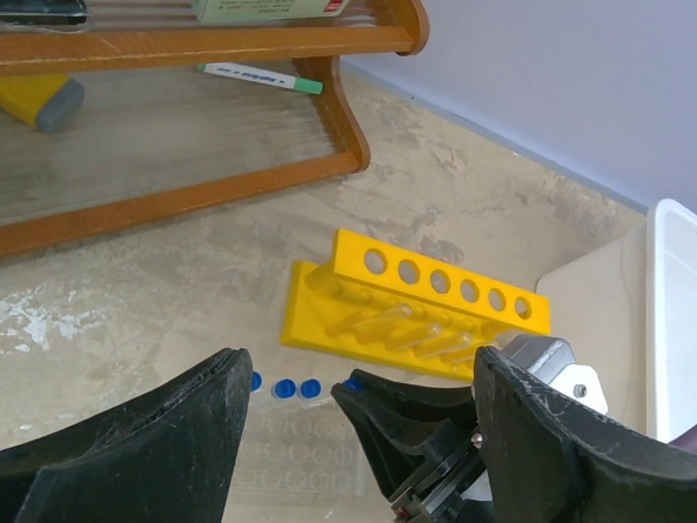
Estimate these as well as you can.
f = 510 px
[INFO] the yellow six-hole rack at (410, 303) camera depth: 16.9 in.
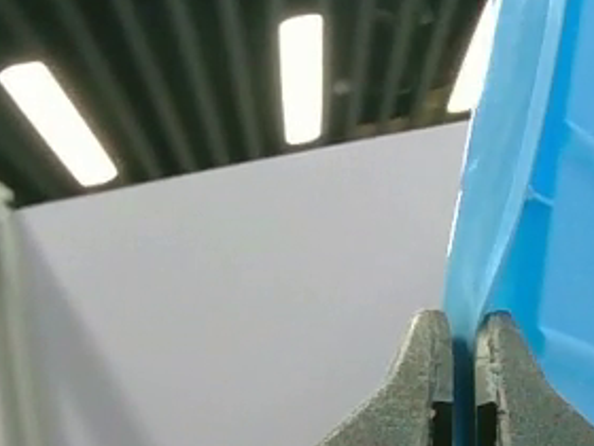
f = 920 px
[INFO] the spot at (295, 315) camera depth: 30.3 in.
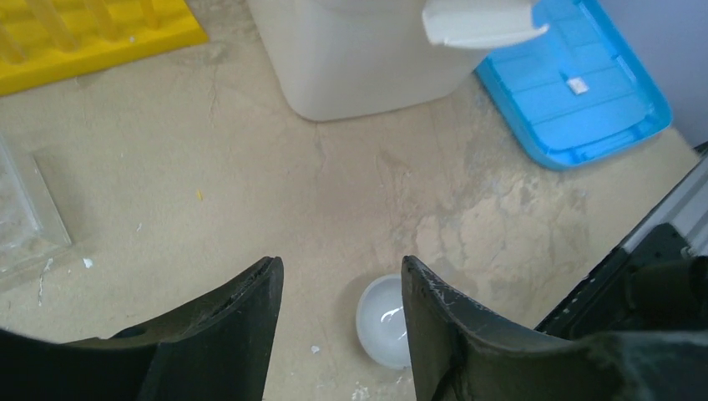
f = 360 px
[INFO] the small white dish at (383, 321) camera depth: 10.5 in.
